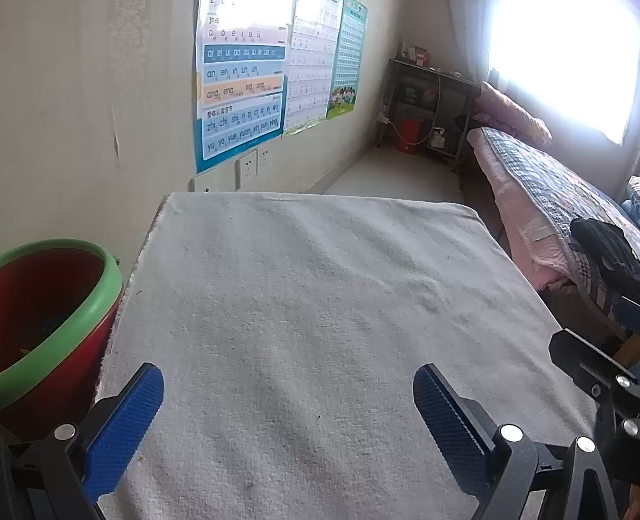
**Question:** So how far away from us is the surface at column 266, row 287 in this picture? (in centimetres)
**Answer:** Its depth is about 30.8 cm.

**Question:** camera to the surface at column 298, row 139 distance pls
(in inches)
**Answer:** Its depth is about 41.0 in.

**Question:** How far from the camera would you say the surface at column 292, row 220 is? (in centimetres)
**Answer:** I'd estimate 41.1 cm.

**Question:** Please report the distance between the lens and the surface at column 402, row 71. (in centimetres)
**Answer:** Estimated at 206.3 cm.

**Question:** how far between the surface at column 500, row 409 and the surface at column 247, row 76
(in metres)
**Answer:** Just about 0.779 m.

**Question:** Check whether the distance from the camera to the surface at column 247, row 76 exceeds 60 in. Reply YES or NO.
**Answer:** NO

